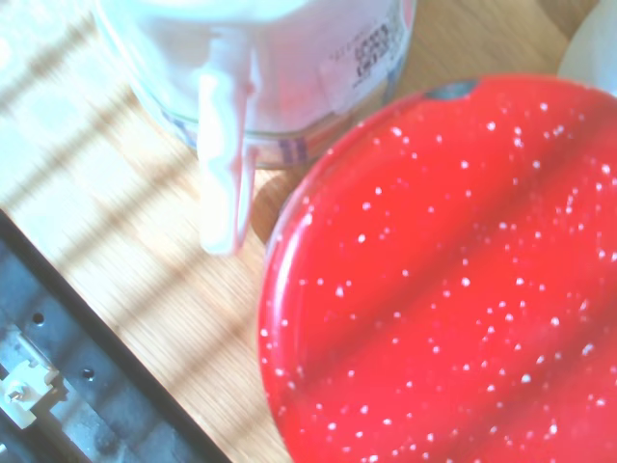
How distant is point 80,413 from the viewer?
0.256 meters

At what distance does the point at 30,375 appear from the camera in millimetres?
254

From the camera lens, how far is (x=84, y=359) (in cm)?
24.3

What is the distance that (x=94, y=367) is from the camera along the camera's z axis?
0.797 feet

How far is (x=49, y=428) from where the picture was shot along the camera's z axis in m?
0.259

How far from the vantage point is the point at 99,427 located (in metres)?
0.256
